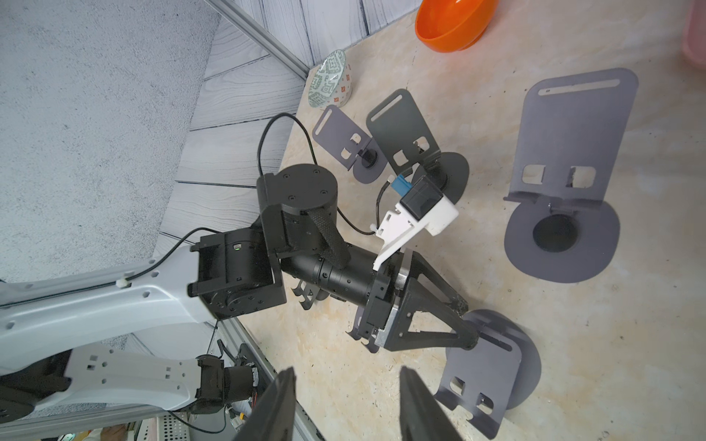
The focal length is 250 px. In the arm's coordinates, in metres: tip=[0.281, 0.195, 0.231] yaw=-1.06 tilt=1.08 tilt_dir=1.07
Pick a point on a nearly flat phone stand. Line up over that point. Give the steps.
Nearly flat phone stand: at (493, 366)
Going straight down, the gripper lands at: (503, 356)
Gap right in the image ≈ -0.011 m
Gap up in the image ≈ -0.010 m
Image right, in the arm's axes = (cos(yaw), sin(yaw)) = (cos(-1.06), sin(-1.06)) = (0.489, -0.872)
Image up, in the arm's axes = (-sin(yaw), cos(yaw)) = (0.872, 0.489)
Move = gap right × image right + gap up × image up = -0.011 × (0.489, -0.872) + (-0.010) × (0.872, 0.489) = (-0.014, 0.005) m
New position = tip + move = (0.281, 0.195) + (-0.014, 0.005) = (0.267, 0.200) m
Distance to move = √((-0.014)² + 0.005²) = 0.015 m
Already lined up (within 0.02 m)? 0.015 < 0.02, so yes
